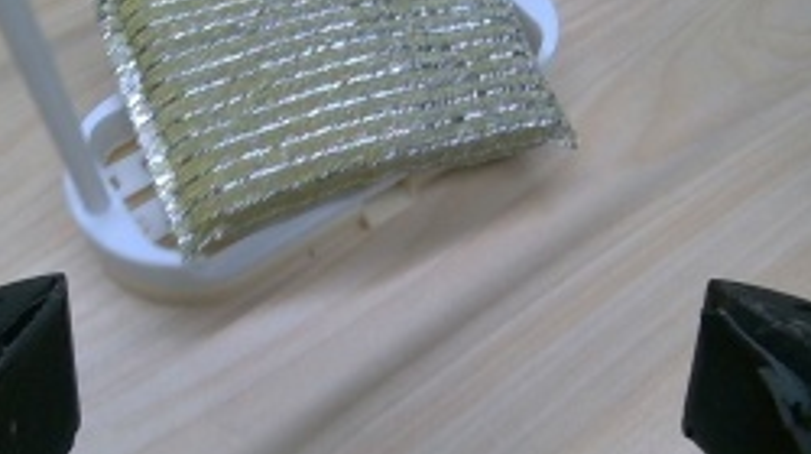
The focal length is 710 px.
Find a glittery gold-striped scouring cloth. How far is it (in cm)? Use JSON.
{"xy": [319, 53], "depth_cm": 20.0}
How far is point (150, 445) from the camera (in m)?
0.191
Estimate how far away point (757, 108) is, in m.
0.245
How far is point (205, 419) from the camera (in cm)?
19.5
